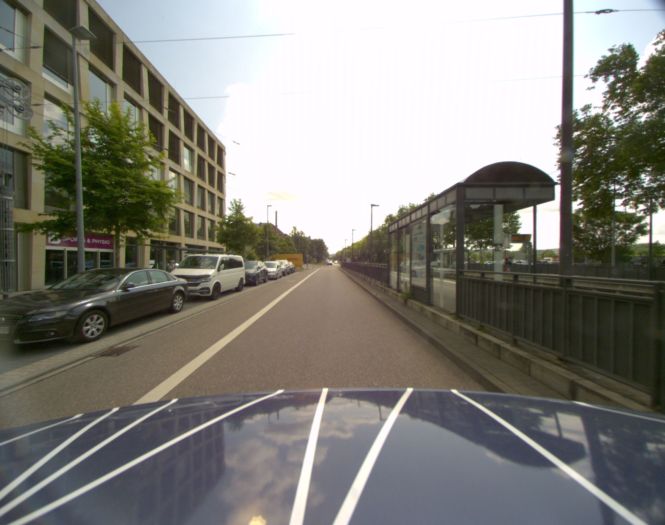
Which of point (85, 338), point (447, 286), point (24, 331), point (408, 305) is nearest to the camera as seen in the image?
point (24, 331)

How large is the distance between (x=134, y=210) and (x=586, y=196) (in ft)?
111

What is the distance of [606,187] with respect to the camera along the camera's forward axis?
70.5 feet

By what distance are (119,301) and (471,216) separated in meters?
9.31

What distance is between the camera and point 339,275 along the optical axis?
25937 mm

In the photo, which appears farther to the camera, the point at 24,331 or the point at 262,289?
the point at 262,289

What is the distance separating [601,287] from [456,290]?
1322 centimetres

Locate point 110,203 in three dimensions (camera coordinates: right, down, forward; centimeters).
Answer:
(-911, -242, 1000)

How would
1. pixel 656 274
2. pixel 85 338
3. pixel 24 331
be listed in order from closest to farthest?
1. pixel 24 331
2. pixel 85 338
3. pixel 656 274

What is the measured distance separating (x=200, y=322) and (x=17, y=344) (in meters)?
3.54

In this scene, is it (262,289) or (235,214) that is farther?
(235,214)

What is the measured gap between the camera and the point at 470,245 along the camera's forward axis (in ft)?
146

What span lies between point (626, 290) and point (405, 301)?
11.6 meters

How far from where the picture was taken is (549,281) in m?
15.4

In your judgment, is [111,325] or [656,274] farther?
[656,274]

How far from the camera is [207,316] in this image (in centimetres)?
796

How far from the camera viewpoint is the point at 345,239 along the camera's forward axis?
134 ft

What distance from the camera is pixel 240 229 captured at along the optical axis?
2609cm

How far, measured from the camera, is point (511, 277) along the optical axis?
18448mm

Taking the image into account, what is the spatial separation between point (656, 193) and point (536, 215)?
29365mm

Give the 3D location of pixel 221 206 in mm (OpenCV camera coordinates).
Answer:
(-16682, -8325, 36873)

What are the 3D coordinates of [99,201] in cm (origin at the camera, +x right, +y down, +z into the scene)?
(-937, -244, 978)

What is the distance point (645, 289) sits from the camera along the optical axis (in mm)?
10814
